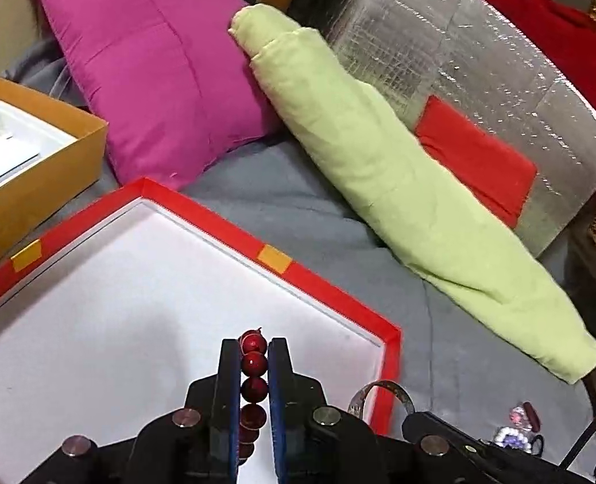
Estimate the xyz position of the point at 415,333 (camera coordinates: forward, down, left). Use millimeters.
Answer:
(375, 101, -136)

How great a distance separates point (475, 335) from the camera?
453 mm

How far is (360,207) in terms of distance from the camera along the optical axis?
1.508ft

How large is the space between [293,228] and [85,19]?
33.2 cm

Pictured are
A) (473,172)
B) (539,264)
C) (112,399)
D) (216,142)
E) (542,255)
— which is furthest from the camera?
(542,255)

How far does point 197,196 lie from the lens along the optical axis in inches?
13.53

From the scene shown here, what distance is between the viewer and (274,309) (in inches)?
10.97

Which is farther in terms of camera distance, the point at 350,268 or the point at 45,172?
the point at 350,268

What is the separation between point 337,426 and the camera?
0.240 ft

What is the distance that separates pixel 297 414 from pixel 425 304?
392mm

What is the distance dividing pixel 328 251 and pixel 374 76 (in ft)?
2.48

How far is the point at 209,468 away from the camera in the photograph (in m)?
0.06

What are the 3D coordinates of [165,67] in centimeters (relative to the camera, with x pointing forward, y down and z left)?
(32.1, -18.7, 13.3)

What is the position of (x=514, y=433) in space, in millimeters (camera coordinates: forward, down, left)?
(321, 221, -271)

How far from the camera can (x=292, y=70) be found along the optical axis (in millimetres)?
384

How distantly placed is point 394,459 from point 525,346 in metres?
0.58

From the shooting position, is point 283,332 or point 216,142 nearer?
point 283,332

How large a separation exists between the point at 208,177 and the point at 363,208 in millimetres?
202

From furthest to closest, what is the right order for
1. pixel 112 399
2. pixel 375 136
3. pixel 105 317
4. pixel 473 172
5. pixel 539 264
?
pixel 473 172 > pixel 539 264 > pixel 375 136 > pixel 105 317 > pixel 112 399

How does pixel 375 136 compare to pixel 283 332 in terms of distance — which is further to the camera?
pixel 375 136

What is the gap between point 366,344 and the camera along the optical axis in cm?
29.8

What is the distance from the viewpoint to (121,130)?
0.30 metres

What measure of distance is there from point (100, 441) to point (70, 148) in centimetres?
21.1
